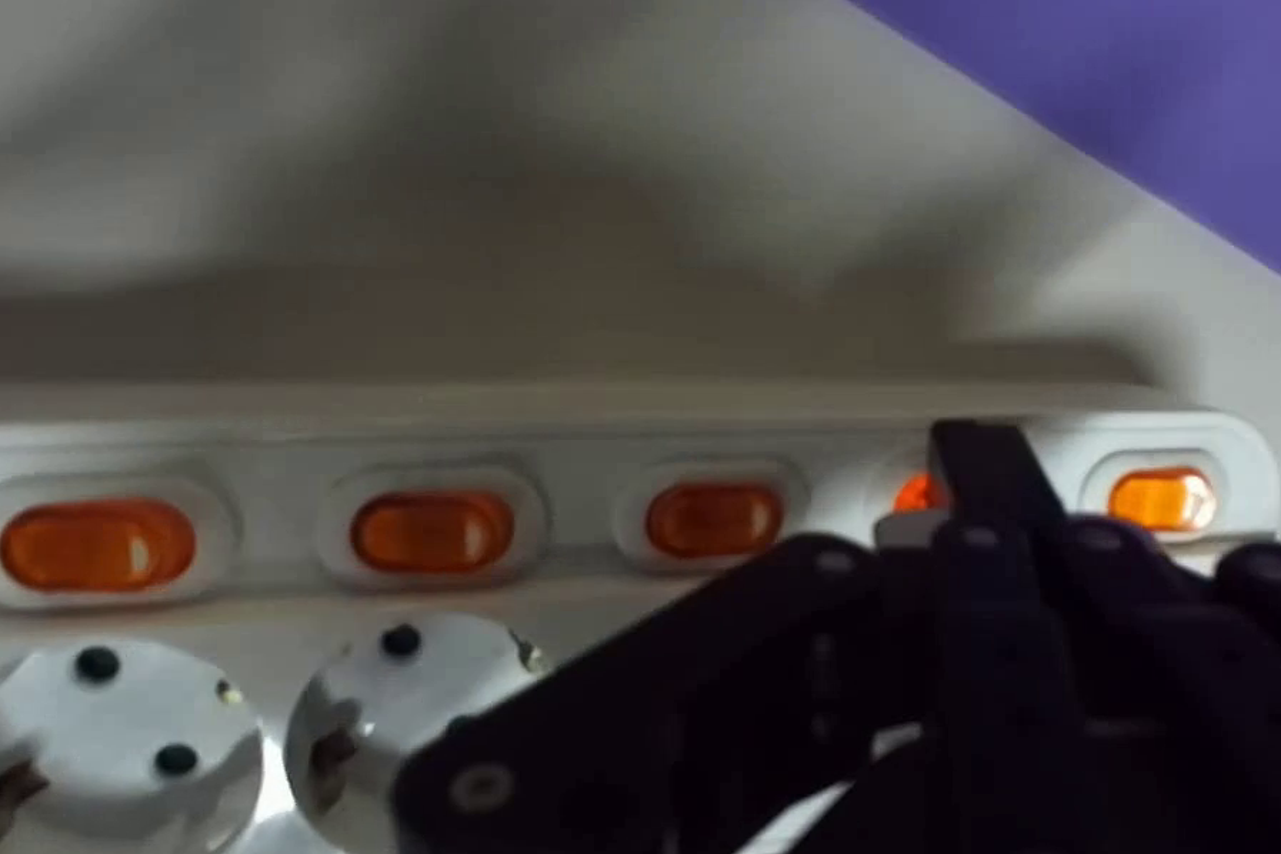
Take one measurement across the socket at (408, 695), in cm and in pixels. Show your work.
True size ~ 3.7 cm
Opposite edges: (311, 823), (470, 615)
Size in pixels = sqrt((470 - 311)**2 + (823 - 615)**2) = 262 px
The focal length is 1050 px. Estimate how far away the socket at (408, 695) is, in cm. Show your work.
Distance = focal length * true size / size in pixels = 1050 * 3.7 / 262 = 14.8 cm
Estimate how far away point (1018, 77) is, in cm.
20.8
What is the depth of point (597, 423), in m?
0.15
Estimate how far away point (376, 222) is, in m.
0.17
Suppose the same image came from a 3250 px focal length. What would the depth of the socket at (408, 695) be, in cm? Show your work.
Distance = focal length * true size / size in pixels = 3250 * 3.7 / 262 = 45.9 cm
